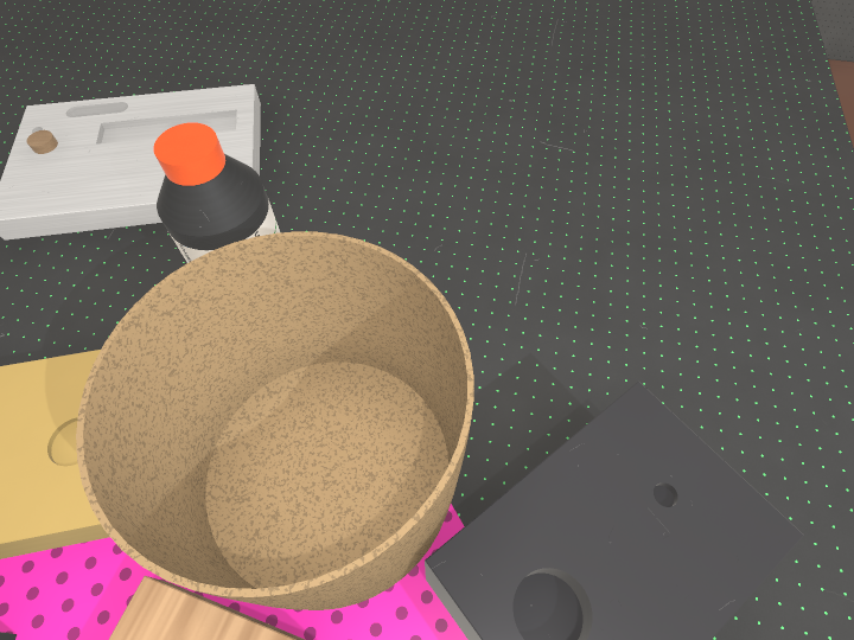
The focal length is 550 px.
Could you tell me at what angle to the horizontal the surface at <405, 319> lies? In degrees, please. 89 degrees
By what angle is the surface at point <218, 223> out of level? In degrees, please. 57 degrees
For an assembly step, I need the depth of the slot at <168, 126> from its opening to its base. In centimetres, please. 0.6 cm
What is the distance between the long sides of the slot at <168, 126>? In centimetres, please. 2.3 cm
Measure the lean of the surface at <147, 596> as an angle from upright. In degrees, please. 90 degrees
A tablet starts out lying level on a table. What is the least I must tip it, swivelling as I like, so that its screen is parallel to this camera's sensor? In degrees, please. 31 degrees
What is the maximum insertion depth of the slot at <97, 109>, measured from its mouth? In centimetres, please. 0.8 cm
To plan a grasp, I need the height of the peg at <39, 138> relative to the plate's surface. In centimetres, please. 0.7 cm
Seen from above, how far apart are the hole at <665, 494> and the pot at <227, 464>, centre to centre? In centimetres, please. 15.4 cm
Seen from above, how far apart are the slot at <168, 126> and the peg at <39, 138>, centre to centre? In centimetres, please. 8.8 cm
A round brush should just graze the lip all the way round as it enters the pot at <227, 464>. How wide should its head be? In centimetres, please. 13.7 cm
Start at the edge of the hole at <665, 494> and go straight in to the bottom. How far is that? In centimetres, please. 0.5 cm
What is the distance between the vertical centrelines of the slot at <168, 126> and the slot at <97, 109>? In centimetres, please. 6.3 cm
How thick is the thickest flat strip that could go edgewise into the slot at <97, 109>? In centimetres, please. 1.3 cm
